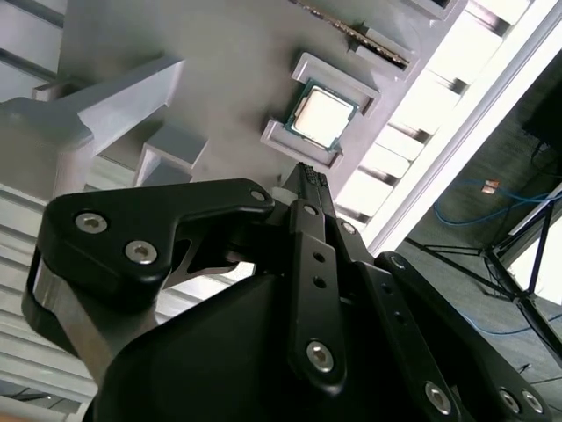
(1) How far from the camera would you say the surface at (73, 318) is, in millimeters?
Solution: 72 mm
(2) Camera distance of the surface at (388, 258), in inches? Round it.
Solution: 5 in
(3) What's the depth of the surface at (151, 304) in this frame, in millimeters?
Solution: 74 mm
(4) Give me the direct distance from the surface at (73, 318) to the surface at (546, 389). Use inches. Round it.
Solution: 96 in
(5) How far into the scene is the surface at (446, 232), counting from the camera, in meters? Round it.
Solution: 1.32 m
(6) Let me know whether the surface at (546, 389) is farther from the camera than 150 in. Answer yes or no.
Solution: no
